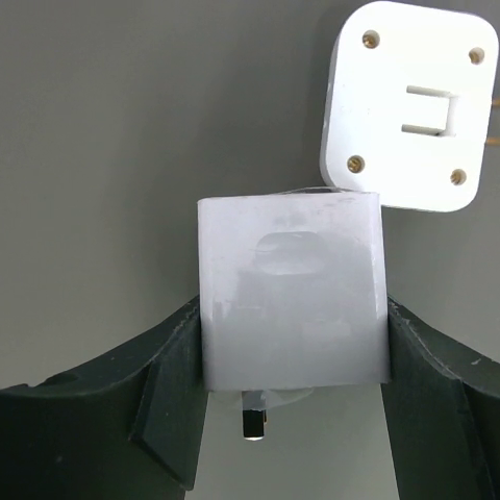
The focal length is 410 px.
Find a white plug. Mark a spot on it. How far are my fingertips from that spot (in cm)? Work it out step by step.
Where the fingertips would meet: pixel (295, 303), depth ≈ 14.9 cm
White plug: pixel (414, 68), depth ≈ 12.8 cm
Ahead = object depth - fingertip depth = 12.8 - 14.9 = -2.1 cm
Right of the fingertips ≈ 3.7 cm
Down from the fingertips ≈ -7.7 cm
Distance = sqrt(ahead^2 + right^2 + down^2) = sqrt((-2.1)^2 + 3.7^2 + (-7.7)^2) = 8.8 cm
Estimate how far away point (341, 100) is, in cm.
12.8
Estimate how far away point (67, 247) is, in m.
0.146
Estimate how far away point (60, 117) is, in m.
0.140
